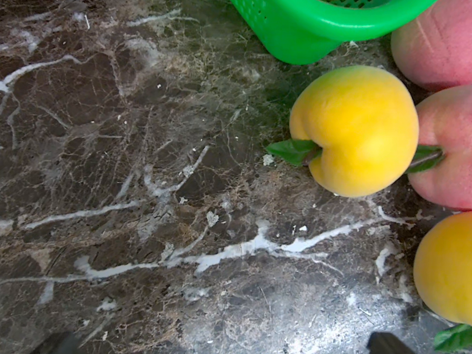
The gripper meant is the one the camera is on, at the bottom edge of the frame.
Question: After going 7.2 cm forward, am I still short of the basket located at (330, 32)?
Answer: Yes.

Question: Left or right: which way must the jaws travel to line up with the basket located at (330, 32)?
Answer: right

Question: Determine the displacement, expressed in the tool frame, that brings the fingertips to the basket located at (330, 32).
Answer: 5.9 cm to the right, then 7.8 cm up, then 11.6 cm forward.

